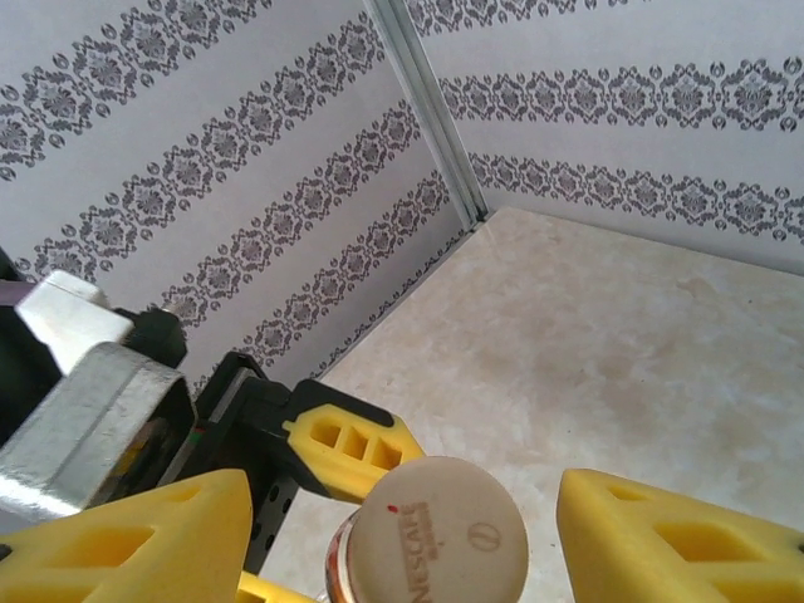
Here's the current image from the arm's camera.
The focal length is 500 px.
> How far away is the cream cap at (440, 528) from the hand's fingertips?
0.9 cm.
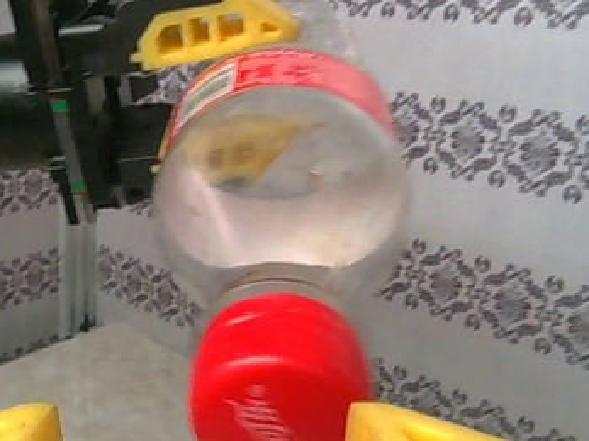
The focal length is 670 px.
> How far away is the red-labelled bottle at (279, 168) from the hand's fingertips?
7.3 cm.
